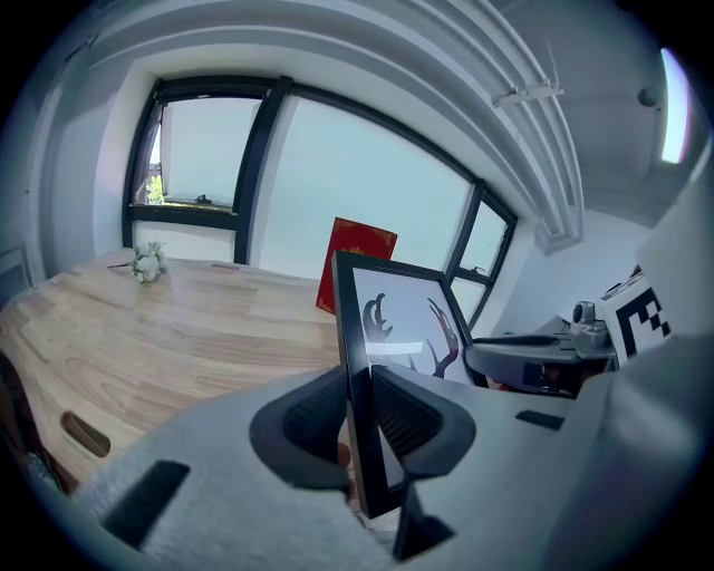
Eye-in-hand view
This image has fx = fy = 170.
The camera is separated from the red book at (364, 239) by 40.9 centimeters.
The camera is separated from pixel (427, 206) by 118.6 centimeters.
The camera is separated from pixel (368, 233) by 40.1 centimeters.
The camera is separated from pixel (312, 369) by 28.4 centimeters.
